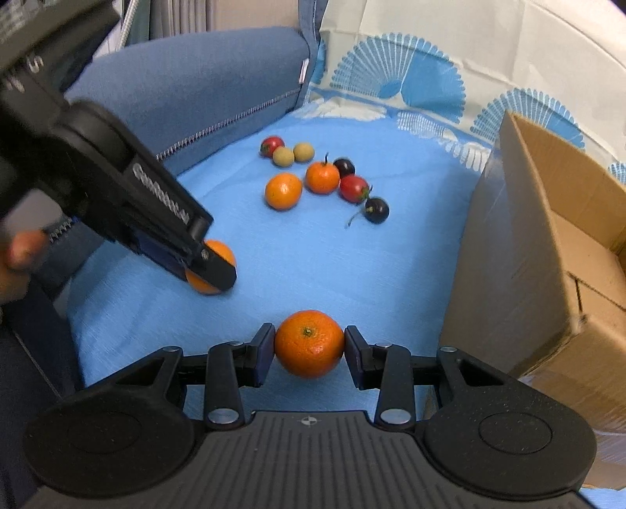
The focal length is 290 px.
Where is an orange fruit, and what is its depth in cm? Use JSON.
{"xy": [309, 340], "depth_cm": 13.1}
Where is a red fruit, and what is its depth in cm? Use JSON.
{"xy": [270, 143], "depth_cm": 35.5}
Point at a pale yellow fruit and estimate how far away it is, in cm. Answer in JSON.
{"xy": [283, 157], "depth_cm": 34.6}
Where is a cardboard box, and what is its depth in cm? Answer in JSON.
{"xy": [538, 304], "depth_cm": 8.9}
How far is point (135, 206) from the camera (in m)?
0.09
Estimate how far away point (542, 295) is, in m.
0.09
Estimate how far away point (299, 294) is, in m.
0.23
